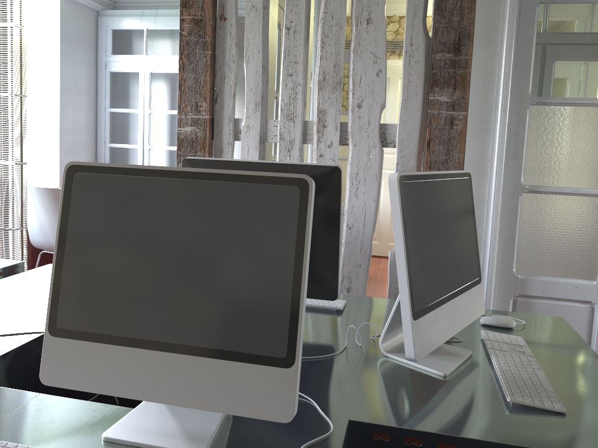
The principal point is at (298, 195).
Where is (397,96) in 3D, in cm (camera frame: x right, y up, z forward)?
(112, 113, 590)

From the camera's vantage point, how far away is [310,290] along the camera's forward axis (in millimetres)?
1561

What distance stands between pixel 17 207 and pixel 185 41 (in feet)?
4.76

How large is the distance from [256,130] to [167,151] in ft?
13.7

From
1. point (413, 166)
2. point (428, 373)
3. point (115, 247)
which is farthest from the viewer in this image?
point (413, 166)

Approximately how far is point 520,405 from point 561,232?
1548 mm

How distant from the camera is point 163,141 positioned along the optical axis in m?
6.61

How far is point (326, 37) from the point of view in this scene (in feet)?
8.42

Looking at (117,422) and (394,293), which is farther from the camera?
(394,293)

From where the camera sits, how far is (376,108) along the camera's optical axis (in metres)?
2.55

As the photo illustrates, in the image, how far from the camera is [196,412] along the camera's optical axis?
1003 millimetres

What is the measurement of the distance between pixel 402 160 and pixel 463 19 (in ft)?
2.32

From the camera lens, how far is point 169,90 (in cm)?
653

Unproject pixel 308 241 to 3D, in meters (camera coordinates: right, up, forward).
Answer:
(0.02, -0.08, 0.88)

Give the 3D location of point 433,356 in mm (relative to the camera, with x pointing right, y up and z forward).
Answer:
(346, -416, 1330)

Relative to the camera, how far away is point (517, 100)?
2410 mm

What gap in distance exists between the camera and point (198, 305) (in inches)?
35.7

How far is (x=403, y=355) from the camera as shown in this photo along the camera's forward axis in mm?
1329

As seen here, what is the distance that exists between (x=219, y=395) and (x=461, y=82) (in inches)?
77.7

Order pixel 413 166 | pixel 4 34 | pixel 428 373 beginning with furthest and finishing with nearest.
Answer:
pixel 4 34
pixel 413 166
pixel 428 373

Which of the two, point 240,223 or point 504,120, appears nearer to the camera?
point 240,223

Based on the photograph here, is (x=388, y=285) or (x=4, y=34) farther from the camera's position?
(x=4, y=34)

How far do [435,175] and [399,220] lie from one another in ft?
0.76
